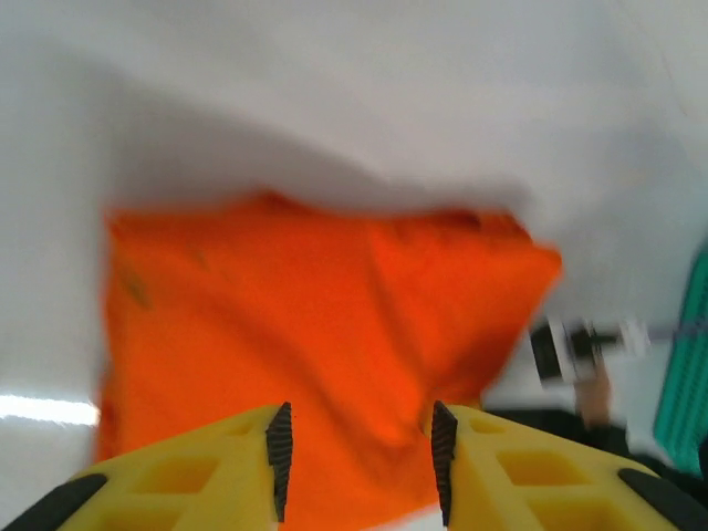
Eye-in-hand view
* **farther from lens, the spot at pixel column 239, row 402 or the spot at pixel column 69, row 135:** The spot at pixel column 239, row 402
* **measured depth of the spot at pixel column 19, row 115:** 14 centimeters
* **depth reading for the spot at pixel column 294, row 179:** 20 centimeters
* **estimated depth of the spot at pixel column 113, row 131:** 16 centimeters
